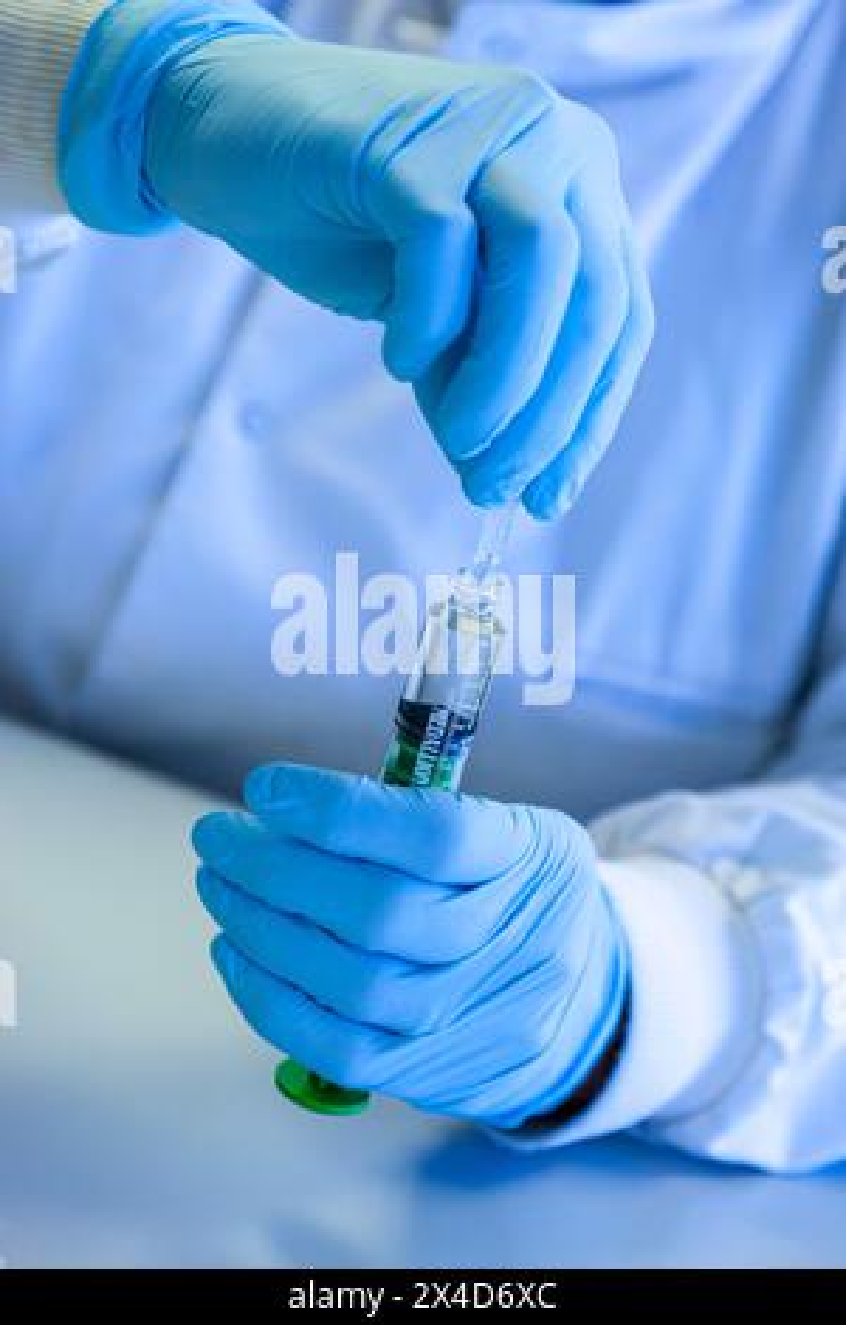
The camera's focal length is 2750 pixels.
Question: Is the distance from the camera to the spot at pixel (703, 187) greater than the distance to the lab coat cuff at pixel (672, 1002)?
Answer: yep

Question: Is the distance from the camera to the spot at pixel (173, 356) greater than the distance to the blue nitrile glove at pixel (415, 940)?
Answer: yep

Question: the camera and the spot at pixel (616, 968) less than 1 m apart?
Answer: yep

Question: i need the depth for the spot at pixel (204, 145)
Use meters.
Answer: 0.771 m, roughly.

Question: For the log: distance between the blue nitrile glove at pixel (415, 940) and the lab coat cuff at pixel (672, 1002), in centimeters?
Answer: 9.6 cm

